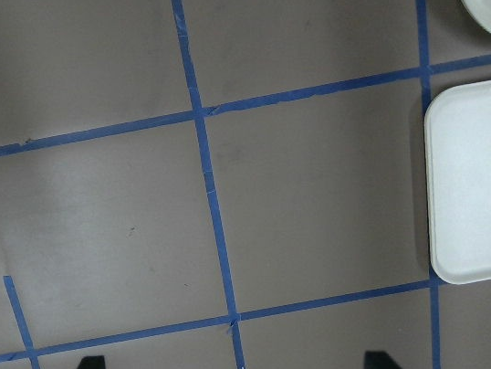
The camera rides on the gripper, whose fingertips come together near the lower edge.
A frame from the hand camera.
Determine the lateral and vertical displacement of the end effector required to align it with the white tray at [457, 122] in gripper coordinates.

right: 10.3 inches, up: 4.6 inches

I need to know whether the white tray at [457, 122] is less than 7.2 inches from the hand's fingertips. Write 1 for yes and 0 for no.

0

